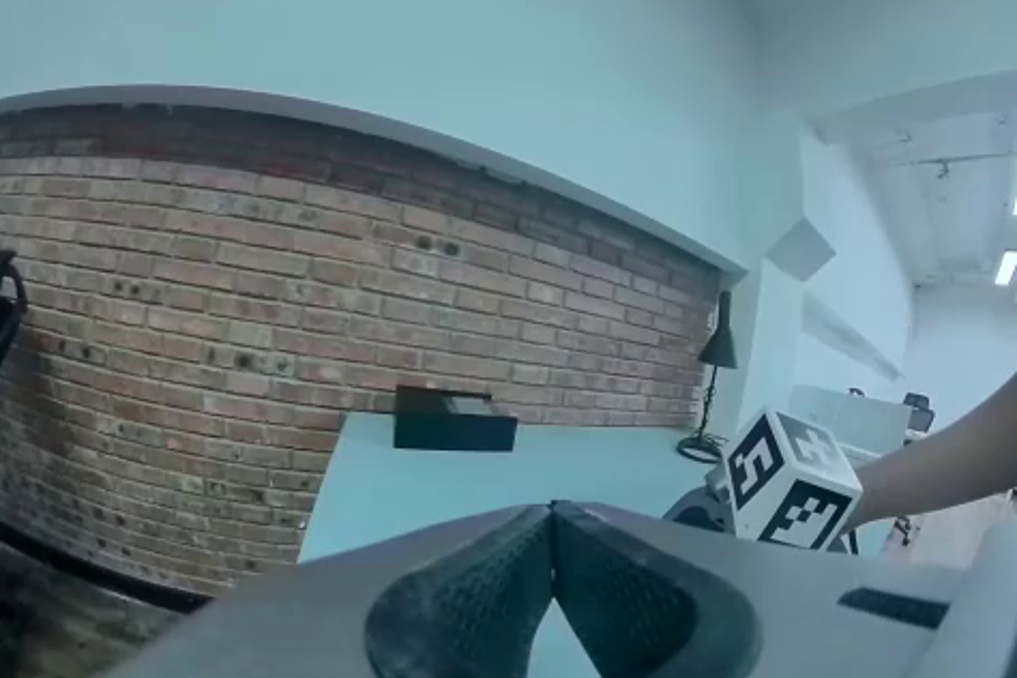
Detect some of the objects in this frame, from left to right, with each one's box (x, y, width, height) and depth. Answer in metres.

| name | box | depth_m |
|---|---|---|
| black box | [393, 386, 124, 67] | 0.601 |
| black desk lamp | [676, 292, 62, 171] | 0.878 |

